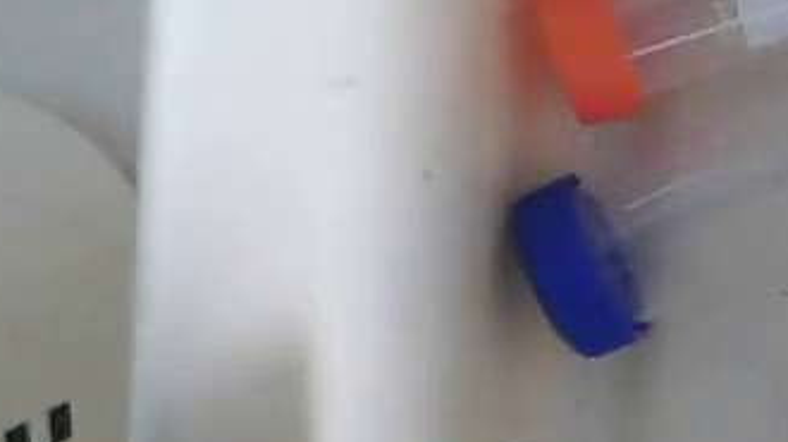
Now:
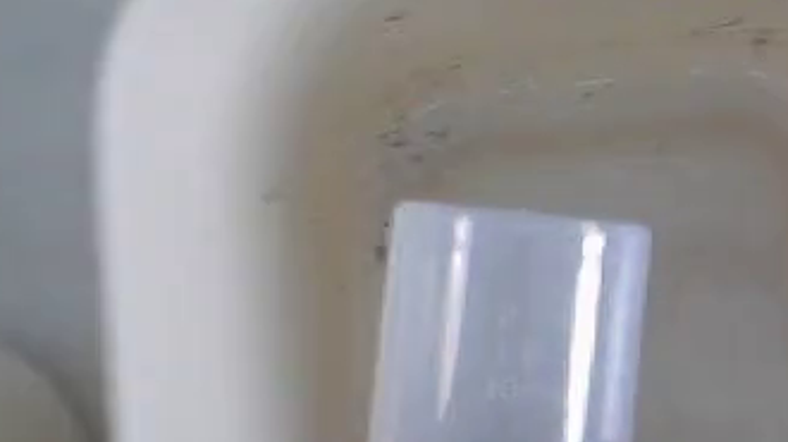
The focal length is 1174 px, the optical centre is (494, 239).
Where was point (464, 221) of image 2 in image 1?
moved
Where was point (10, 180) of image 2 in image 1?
out of view
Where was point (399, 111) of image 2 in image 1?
out of view
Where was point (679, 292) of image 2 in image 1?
out of view
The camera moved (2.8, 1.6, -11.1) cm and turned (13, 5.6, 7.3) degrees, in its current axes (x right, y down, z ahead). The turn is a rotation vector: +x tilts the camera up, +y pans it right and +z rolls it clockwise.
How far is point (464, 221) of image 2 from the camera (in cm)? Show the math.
Same point in image 1: it moved, so can't triangulate
Depth ≈ 12.6 cm
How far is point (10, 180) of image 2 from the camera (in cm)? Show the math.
Same point in image 1: out of view, so can't triangulate
Depth ≈ 35.9 cm
